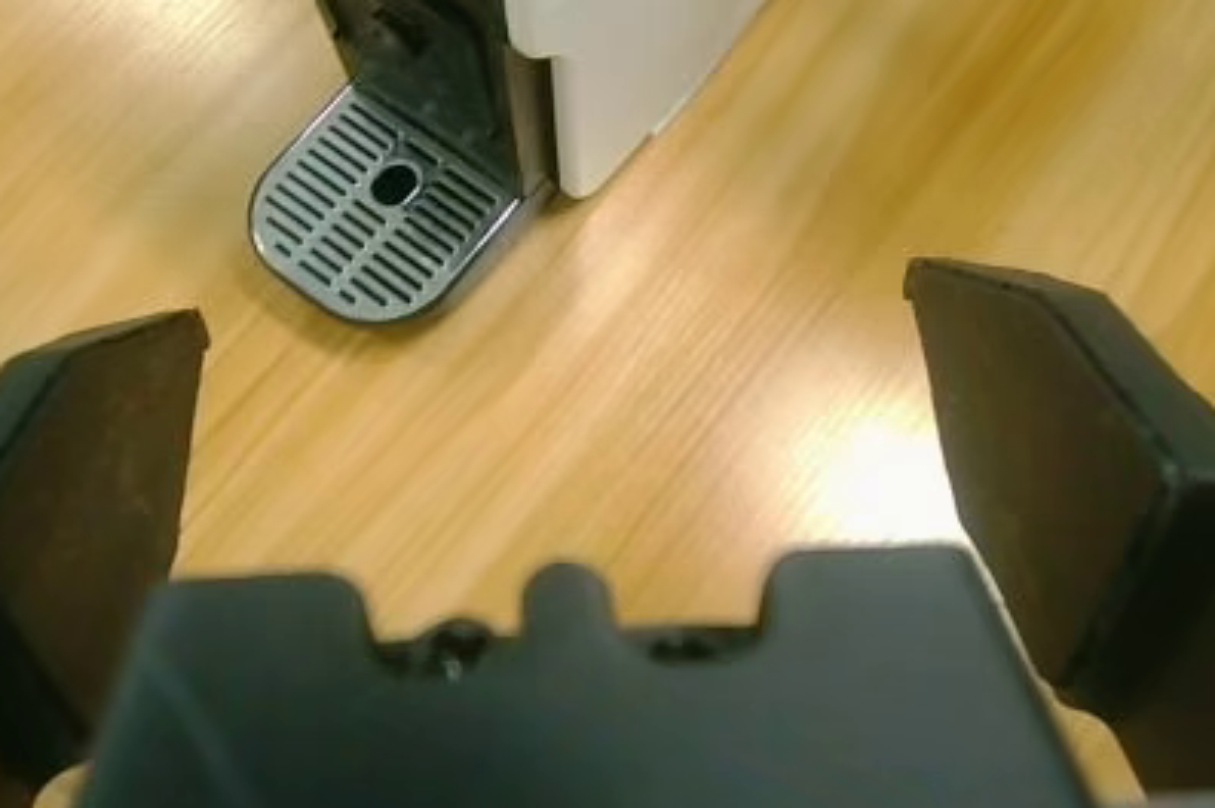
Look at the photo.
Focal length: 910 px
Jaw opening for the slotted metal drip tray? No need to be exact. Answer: 8 cm
